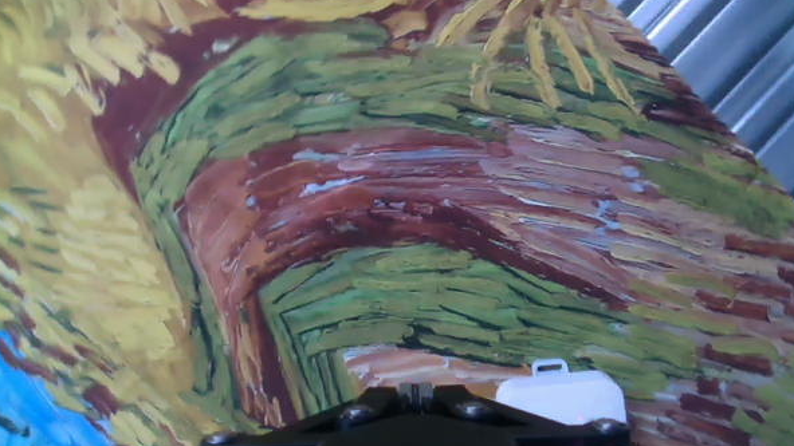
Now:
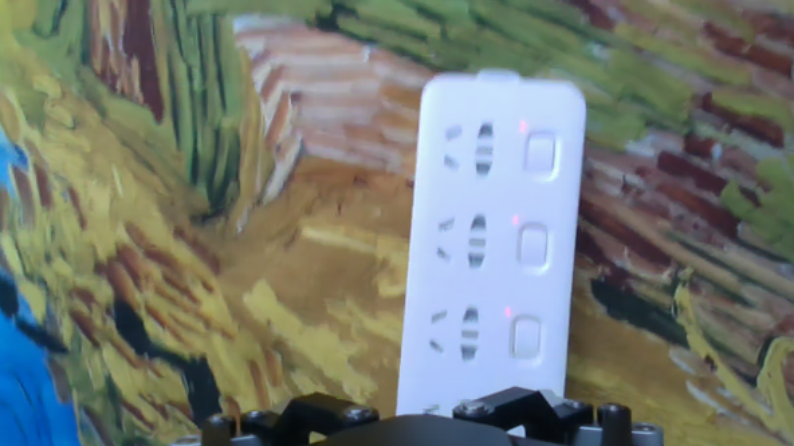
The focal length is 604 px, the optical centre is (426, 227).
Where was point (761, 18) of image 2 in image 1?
[737, 280]
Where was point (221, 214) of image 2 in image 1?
out of view
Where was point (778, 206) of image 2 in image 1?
[777, 419]
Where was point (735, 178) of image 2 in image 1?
[740, 404]
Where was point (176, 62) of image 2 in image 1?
[305, 393]
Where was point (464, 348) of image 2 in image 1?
out of view
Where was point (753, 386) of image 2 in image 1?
out of view
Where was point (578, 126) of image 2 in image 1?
[619, 409]
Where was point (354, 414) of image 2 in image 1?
on the gripper
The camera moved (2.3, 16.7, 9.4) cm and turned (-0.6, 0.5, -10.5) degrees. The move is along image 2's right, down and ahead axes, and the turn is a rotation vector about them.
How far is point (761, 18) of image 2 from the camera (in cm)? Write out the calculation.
Match in image 1: (737, 280)
Lens distortion: small
Corrected for the turn = (737, 280) rotated by (0.6, -0.5, 10.5) degrees = (716, 328)
Disparity in y = 328 - 18 = 310 px
Pixels from centre = 328 - 227 = 101 px
Depth = (focal length · move down - pixels from centre · move ahead) / disparity = (604 · 16.7 - 101 · 9.4) / 310 = (10086.8 - 949.4) / 310 = 9137.4 / 310 = 29.5 cm
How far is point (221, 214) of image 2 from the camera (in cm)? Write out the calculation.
Match in image 1: out of view, so can't triangulate
Estimated depth ≈ 29.6 cm
